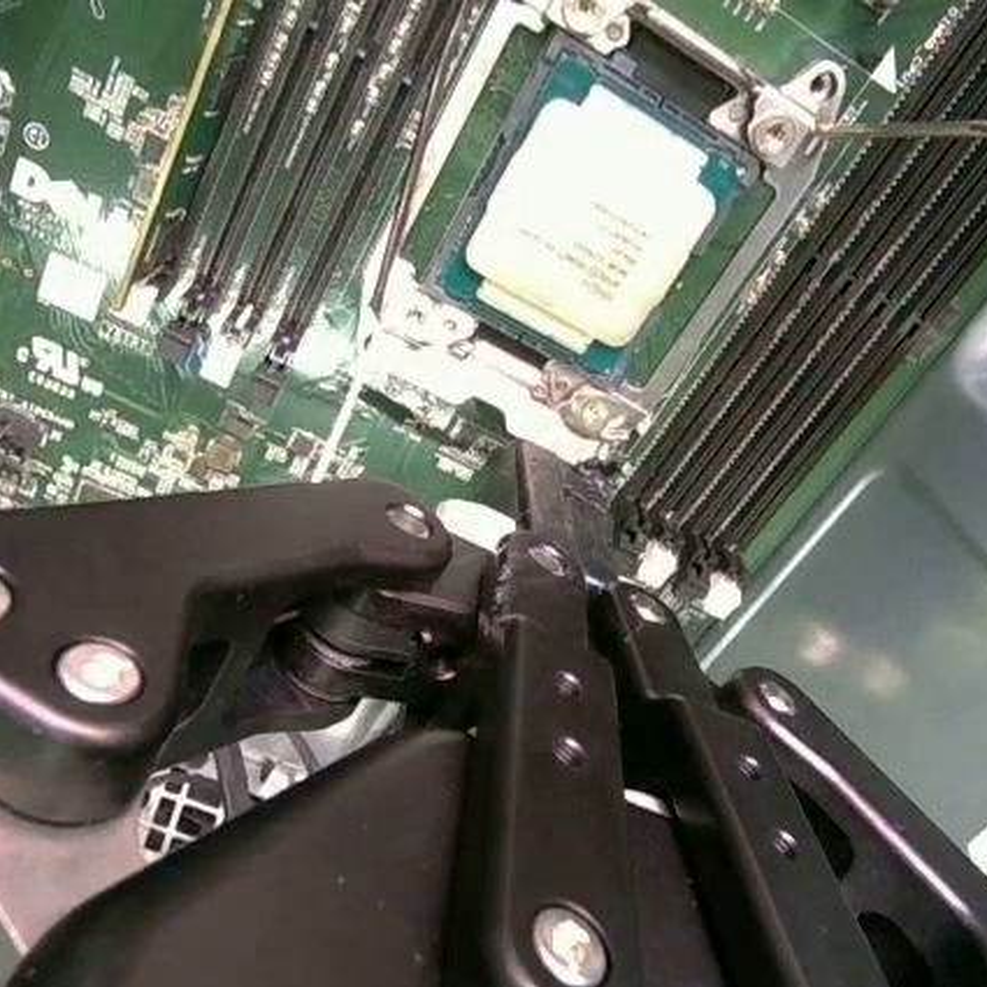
Is the cpu too wide to fit between gripper fingers that open to 0.9 in? Format: JSON
Answer:
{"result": true}
Which way must the thin locking lever move to reach the cpu, left or right? Format: JSON
Answer:
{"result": "left"}
